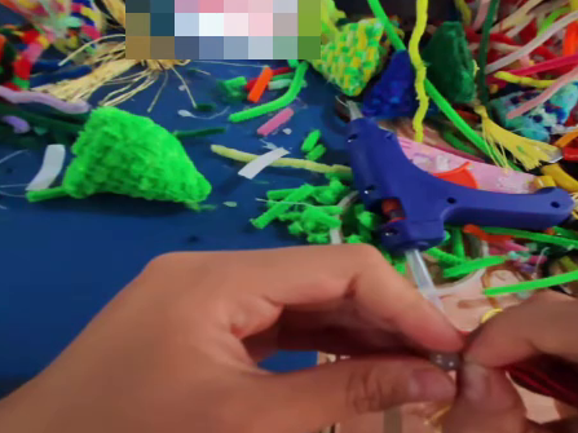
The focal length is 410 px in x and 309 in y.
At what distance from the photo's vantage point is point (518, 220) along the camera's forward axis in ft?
0.653

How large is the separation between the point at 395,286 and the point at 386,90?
0.737 ft

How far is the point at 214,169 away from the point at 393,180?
3.82 inches

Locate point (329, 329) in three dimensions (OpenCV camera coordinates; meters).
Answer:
(0.012, 0.043, 0.115)

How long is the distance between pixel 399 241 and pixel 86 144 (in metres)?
0.143

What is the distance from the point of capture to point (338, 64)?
0.924 feet

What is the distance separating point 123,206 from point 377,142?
0.132m

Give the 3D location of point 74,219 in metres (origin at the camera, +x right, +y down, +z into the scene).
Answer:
(-0.096, 0.003, 0.207)

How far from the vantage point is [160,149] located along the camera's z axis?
0.643 feet

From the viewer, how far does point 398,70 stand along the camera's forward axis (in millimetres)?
269

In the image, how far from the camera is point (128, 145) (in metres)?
0.187

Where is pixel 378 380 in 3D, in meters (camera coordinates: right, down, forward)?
(0.021, 0.051, 0.090)

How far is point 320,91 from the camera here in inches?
11.75

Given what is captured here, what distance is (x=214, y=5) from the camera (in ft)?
1.374

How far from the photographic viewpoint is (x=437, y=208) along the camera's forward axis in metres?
0.193

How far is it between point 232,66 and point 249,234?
18.0cm

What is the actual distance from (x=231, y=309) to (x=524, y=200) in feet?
0.582

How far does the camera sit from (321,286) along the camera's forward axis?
9.0cm
